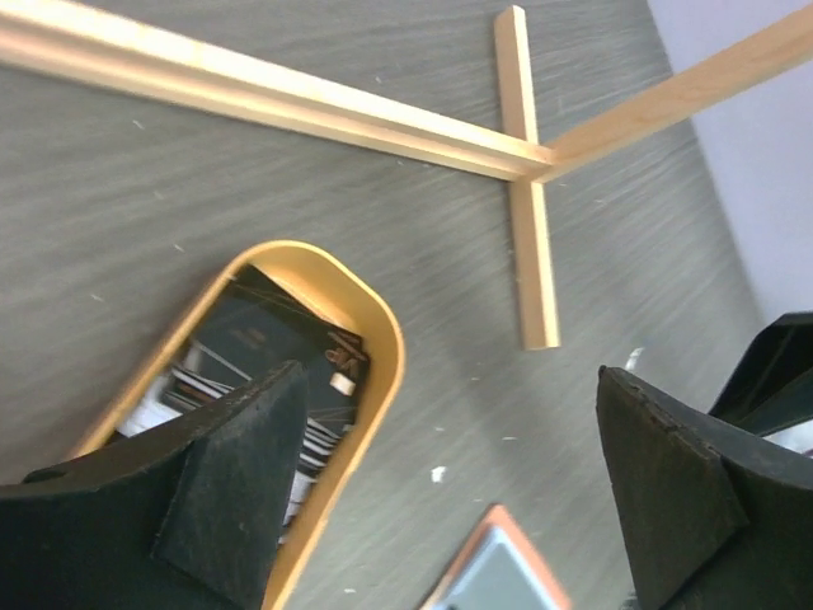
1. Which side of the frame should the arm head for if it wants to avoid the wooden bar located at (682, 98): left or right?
left
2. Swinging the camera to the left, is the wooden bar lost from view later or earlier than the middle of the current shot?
earlier
